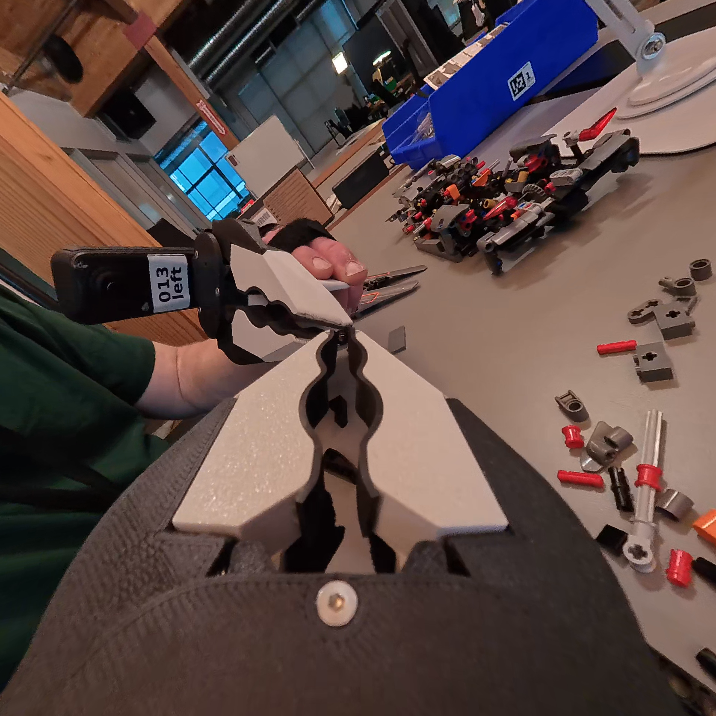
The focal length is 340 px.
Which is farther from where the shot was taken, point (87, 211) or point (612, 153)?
point (87, 211)

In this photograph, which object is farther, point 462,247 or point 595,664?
point 462,247

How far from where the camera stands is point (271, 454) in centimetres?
7.6

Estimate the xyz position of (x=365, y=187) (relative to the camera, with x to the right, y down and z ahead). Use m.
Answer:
(0.012, -0.392, 0.809)

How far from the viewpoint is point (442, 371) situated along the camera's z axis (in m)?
0.246

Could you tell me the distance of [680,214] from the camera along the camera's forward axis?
0.713 ft

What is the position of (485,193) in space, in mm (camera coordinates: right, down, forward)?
(117, -154, 334)

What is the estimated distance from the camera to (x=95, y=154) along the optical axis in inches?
152.40

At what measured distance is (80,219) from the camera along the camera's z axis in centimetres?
64.8

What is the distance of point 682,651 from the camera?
0.335 feet

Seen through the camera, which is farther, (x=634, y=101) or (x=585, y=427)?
(x=634, y=101)

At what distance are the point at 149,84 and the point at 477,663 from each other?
6.995 meters

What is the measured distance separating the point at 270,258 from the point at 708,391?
199mm

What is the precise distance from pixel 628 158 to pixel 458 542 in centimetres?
31.9

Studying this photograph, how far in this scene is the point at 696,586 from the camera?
0.109 metres

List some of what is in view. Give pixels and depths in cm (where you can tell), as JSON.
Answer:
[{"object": "dark grey connector block", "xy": [653, 362], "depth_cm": 15.7}, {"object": "half-built model", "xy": [522, 195]}, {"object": "blue bin", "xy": [509, 88], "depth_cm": 53.9}]

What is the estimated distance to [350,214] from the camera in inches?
31.88

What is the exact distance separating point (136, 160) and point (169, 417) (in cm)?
607.6
